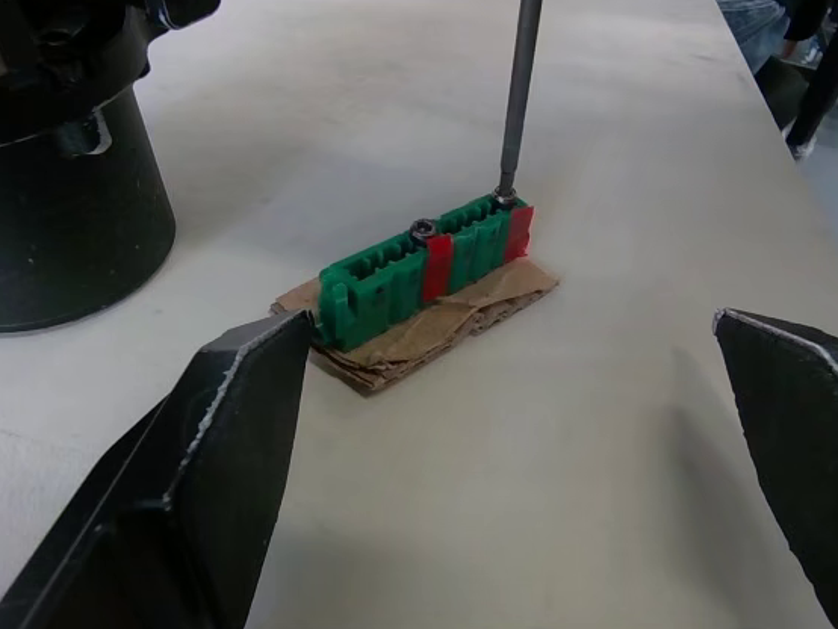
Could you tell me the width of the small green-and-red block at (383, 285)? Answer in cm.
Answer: 1.3 centimetres
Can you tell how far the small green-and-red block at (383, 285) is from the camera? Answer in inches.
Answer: 4.0 inches
